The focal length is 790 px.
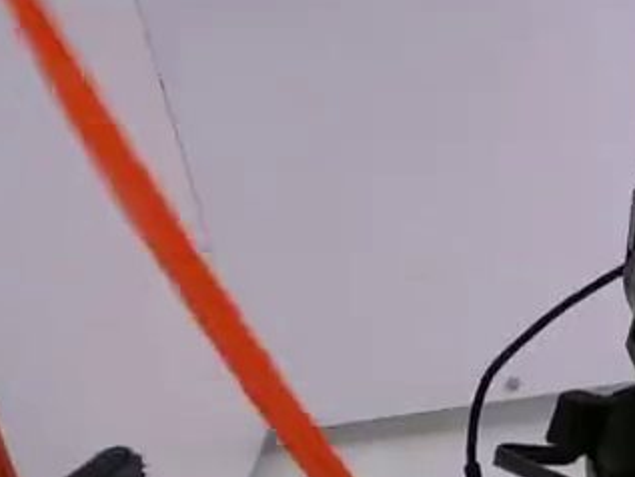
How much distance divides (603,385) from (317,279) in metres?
0.346

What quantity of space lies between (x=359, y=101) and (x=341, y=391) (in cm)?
34.5

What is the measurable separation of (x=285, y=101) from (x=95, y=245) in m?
0.258

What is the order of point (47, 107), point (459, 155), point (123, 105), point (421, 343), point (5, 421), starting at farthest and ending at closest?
1. point (421, 343)
2. point (459, 155)
3. point (123, 105)
4. point (47, 107)
5. point (5, 421)

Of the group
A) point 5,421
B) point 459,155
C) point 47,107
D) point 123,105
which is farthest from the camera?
point 459,155

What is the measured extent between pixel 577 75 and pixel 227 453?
1.764 ft

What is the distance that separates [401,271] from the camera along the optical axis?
2.842 ft

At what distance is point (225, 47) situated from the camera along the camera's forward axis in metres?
0.807

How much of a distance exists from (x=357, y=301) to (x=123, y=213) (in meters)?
0.291

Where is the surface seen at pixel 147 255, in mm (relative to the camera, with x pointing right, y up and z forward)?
(-154, -15, 747)

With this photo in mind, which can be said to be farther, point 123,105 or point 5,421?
point 123,105

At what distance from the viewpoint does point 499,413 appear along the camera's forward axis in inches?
35.79

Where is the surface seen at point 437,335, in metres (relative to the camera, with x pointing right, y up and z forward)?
(0.137, -0.109, 0.888)

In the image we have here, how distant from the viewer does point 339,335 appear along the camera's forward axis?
35.72 inches

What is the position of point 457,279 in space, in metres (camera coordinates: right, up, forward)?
(0.155, -0.045, 0.860)

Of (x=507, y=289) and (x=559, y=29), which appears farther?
(x=507, y=289)

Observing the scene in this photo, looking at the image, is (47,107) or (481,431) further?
(481,431)

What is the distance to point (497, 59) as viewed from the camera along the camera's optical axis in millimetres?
767

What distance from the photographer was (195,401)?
80.2 cm

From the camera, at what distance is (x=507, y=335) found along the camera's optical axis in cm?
87.4

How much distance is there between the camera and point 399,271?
0.867 m

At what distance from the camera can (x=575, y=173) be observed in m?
0.795

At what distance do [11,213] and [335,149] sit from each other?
35.8 cm
